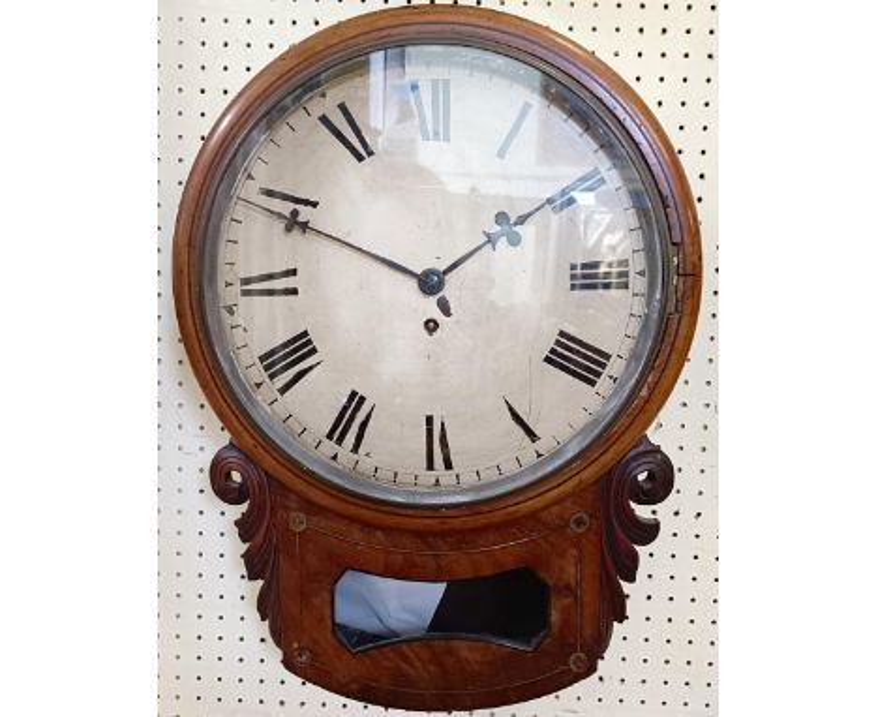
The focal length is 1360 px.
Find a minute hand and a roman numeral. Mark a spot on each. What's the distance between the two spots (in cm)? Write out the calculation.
Minute hand: pixel (308, 228), depth ≈ 92.5 cm
Roman numeral: pixel (576, 359), depth ≈ 91.8 cm
Difference in the image plane ≈ 20.3 cm
Depth difference = 92.5 - 91.8 = 0.7 cm
Total distance = √(difference in the image plane² + depth difference²) = √(20.3² + 0.7²) = 20.3 cm
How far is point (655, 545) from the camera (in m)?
0.96
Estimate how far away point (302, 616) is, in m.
0.94
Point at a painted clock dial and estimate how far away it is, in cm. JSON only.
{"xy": [434, 273], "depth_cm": 92.1}
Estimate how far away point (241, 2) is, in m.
0.96
